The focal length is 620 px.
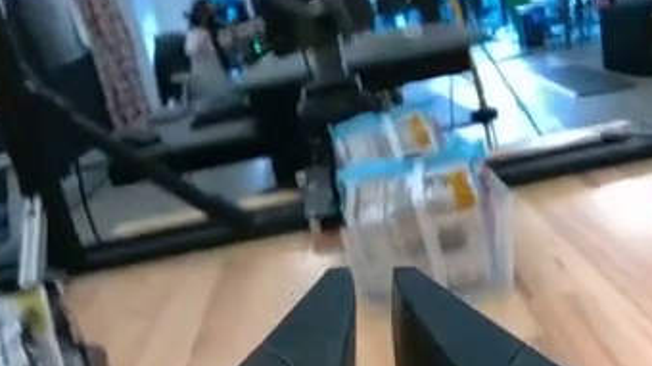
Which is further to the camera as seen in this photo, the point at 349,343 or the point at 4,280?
the point at 4,280

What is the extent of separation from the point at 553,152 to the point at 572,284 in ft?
1.050

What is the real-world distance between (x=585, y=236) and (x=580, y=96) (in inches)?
170.17

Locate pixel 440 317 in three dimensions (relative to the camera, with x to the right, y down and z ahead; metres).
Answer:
(0.016, 0.018, 0.085)

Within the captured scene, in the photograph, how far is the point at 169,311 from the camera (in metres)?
0.608

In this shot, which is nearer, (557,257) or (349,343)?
(349,343)

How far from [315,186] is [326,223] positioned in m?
0.089

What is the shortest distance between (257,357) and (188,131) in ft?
3.814

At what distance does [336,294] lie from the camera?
3.62 inches

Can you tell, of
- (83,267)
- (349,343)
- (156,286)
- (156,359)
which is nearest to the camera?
(349,343)

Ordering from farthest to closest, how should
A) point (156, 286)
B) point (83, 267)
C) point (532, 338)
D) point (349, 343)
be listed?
point (83, 267) → point (156, 286) → point (532, 338) → point (349, 343)

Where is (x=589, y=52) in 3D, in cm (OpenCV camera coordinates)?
(240.8, -119.1, 568.3)

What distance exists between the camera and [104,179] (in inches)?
45.23

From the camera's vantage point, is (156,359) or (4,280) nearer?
(156,359)

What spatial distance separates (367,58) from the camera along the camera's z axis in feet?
3.466

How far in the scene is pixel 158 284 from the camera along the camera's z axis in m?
0.679

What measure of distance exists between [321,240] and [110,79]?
5289 mm

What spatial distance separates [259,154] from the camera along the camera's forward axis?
111.4 centimetres

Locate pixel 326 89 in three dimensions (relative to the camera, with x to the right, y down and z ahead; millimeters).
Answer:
(1, -109, 725)

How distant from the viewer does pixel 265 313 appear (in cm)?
56.1

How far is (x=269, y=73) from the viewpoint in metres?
1.091

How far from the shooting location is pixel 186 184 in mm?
728

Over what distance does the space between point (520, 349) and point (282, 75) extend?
101.2cm
